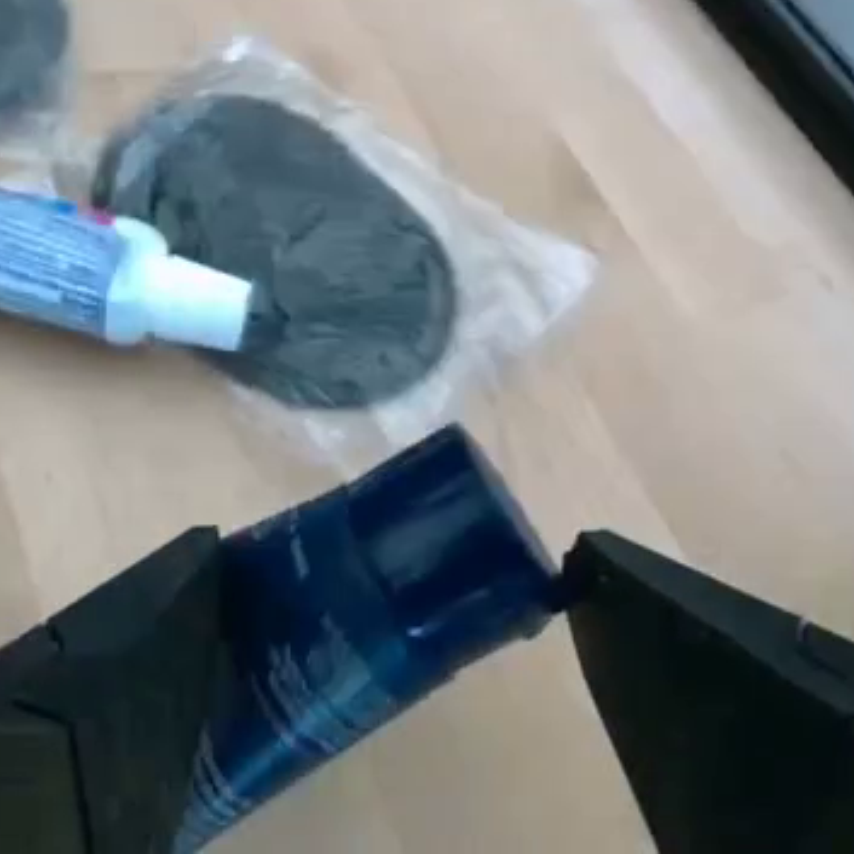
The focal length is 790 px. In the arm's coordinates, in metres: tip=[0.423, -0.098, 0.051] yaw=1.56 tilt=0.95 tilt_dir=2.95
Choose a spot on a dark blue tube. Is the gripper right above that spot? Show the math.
Dark blue tube: at (347, 598)
Going straight down, the gripper lands at: (392, 558)
Gap right in the picture ≈ -0.009 m
Gap up in the picture ≈ -0.010 m
Picture right, in the arm's axes = (cos(yaw), sin(yaw)) = (cos(1.56), sin(1.56)) = (0.011, 1.000)
Picture up, in the arm's axes = (-sin(yaw), cos(yaw)) = (-1.000, 0.011)
Move = gap right * picture right + gap up * picture up = -0.009 * (0.011, 1.000) + (-0.010) * (-1.000, 0.011) = (0.010, -0.009) m
New position = tip + move = (0.423, -0.098) + (0.010, -0.009) = (0.433, -0.107) m
Length of the move = sqrt(0.010^2 + (-0.009)^2) = 0.013 m
Lined up (within 0.02 m)? 0.013 < 0.02, so yes
